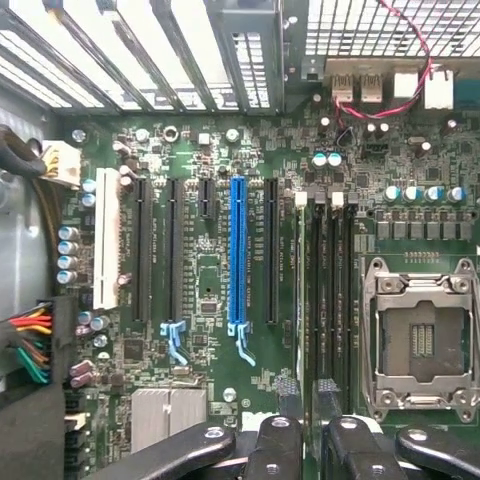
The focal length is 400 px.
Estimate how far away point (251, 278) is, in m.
0.25
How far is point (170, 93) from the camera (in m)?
0.23
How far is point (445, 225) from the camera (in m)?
0.25
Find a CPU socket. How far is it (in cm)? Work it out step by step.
Position in the image: (422, 335)
Endpoints: (425, 409), (426, 273)
Size in the image = √((426 - 425)² + (409 - 273)²) = 136 px
Physical size ≈ 8.5 cm
Depth = focal length · physical size / size in the image = 400 · 8.5 / 136 = 25.0 cm
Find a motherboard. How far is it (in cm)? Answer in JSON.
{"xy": [255, 255], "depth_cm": 25.4}
